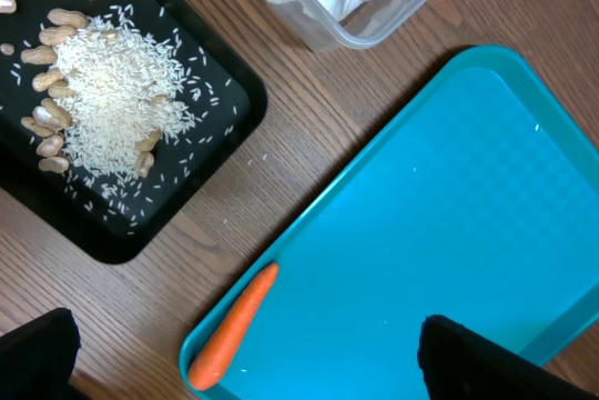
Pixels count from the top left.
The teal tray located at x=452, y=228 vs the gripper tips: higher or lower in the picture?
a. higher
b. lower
a.
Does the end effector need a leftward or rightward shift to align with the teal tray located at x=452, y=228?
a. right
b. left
a.
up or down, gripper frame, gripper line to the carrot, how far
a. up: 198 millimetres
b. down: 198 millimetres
b.
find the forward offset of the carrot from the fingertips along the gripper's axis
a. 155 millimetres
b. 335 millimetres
a.
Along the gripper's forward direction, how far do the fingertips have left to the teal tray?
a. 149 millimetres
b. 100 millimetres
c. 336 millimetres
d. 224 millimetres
d.
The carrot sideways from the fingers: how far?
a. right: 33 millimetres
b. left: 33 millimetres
b.
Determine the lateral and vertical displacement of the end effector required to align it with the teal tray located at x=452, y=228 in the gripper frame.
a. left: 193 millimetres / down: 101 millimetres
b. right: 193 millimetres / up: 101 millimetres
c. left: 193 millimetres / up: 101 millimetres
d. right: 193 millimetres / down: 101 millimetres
d.
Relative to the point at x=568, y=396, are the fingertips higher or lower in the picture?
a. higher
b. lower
a.
